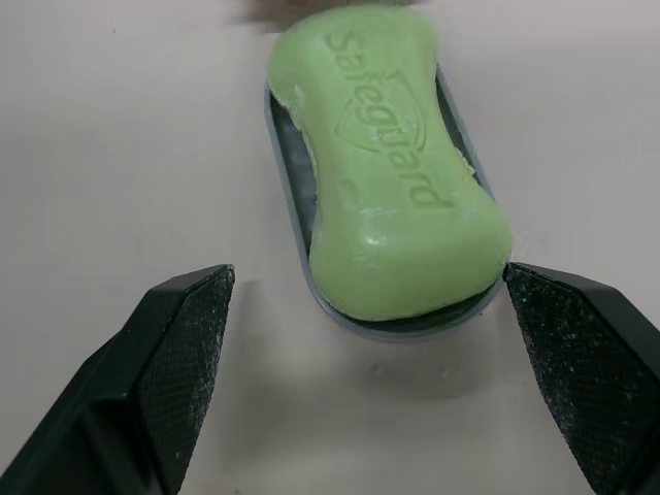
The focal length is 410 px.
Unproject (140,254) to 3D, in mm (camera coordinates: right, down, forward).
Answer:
(-57, 2, 120)

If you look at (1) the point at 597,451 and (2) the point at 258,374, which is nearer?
(1) the point at 597,451

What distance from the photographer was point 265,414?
0.331ft

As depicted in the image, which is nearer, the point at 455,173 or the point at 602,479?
the point at 602,479

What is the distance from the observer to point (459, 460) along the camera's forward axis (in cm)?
9.6

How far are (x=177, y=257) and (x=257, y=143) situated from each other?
1.76 inches

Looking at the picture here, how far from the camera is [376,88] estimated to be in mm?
100

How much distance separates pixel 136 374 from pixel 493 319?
8.6cm

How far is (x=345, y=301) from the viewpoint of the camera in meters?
0.092

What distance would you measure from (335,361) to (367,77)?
7.4 centimetres

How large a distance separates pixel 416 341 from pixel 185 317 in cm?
6.1

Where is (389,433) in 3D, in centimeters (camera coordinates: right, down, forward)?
(1.4, 4.6, 10.0)

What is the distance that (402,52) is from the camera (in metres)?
0.105

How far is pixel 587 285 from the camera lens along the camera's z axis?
0.247 feet

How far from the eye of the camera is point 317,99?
0.102 metres

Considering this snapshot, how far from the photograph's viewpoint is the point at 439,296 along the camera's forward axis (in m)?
0.091

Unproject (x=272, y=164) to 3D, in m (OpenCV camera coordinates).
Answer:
(-0.019, -0.027, 0.129)

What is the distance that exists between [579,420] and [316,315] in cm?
6.5

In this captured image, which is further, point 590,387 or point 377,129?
point 377,129

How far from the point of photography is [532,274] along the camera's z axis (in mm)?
89

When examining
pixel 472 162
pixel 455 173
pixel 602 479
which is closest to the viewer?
pixel 602 479

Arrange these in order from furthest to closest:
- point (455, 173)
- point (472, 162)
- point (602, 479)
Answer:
point (472, 162), point (455, 173), point (602, 479)

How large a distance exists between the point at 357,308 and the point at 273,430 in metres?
0.038
